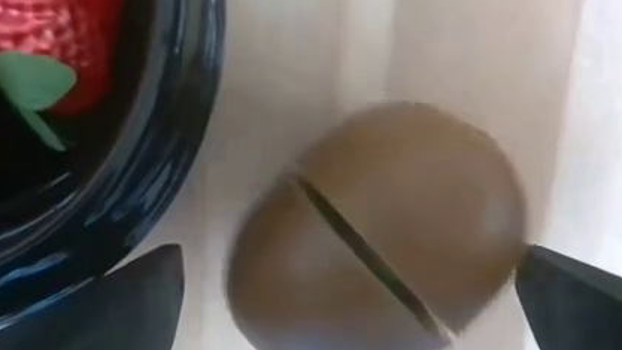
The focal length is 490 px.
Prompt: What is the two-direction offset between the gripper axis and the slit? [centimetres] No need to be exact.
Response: Move 1 centimetre right and 1 centimetre up.

